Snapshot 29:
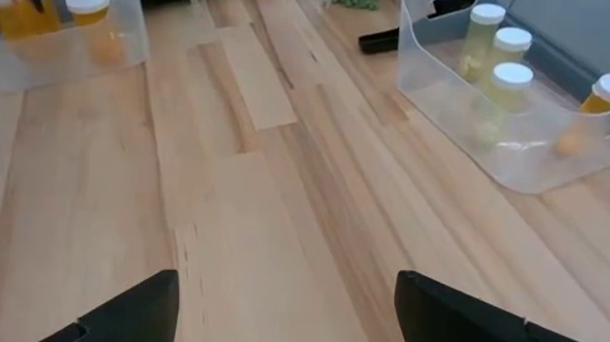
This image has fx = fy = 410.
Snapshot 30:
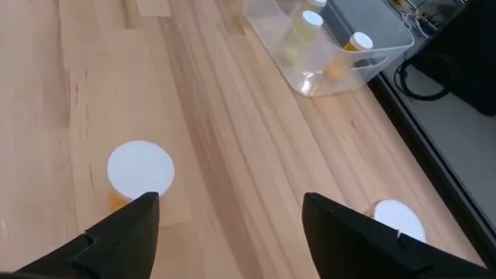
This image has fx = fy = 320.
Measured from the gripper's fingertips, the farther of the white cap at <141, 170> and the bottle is the bottle.
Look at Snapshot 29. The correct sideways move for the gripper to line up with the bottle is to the right.
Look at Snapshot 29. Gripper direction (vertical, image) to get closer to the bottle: up.
